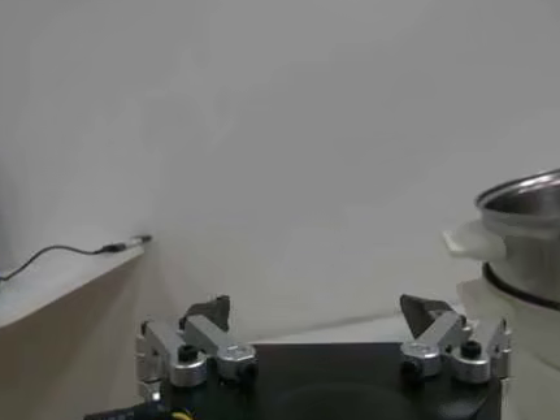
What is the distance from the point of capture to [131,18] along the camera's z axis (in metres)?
0.715

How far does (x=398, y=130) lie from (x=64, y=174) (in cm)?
58.3

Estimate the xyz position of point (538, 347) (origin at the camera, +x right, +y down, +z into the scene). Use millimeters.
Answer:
(211, 112, 341)

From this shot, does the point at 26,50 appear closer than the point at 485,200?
No

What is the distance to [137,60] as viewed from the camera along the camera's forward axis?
723 mm

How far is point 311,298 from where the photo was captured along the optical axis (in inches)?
29.40

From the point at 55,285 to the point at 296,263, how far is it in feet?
1.209

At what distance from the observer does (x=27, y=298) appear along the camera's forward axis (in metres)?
0.496

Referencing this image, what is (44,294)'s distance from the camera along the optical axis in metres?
0.508

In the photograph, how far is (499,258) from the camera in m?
0.358

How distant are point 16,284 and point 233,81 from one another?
0.435m

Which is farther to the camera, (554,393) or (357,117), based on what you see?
(357,117)

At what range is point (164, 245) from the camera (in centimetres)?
75.9

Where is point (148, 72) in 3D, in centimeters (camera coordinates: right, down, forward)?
(-22.2, -23.3, 72.3)

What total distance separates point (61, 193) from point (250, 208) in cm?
34.0

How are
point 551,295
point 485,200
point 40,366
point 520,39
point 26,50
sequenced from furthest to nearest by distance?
point 40,366, point 26,50, point 520,39, point 485,200, point 551,295

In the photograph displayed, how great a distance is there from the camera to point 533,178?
47.5cm

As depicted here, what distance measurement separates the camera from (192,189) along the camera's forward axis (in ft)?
2.429

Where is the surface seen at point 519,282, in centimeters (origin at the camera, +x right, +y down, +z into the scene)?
(19.8, 6.0, 34.7)

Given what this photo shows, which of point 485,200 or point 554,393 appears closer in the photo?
point 554,393

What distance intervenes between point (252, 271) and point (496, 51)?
53.8 cm

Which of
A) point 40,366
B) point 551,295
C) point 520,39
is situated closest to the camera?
point 551,295

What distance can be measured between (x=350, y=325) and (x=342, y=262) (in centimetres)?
10.8
